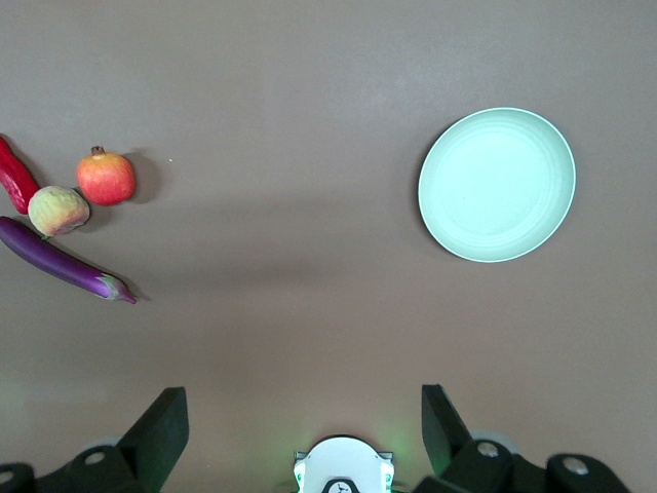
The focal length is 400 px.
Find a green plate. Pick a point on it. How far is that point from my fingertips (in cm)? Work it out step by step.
Where the fingertips would meet: pixel (305, 392), depth ≈ 16.4 cm
Green plate: pixel (496, 190), depth ≈ 59.5 cm
Forward = object depth - fingertip depth = 59.5 - 16.4 = 43.1 cm
Right of the fingertips ≈ 25.9 cm
Down from the fingertips ≈ -14.6 cm
Total distance = sqrt(forward^2 + right^2 + down^2) = sqrt(43.1^2 + 25.9^2 + (-14.6)^2) = 52.4 cm
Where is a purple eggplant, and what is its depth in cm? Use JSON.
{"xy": [24, 241], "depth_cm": 62.9}
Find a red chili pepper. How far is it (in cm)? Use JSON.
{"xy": [18, 184], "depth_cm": 61.8}
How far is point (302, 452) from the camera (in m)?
0.753
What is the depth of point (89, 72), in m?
0.590
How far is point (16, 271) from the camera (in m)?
0.687
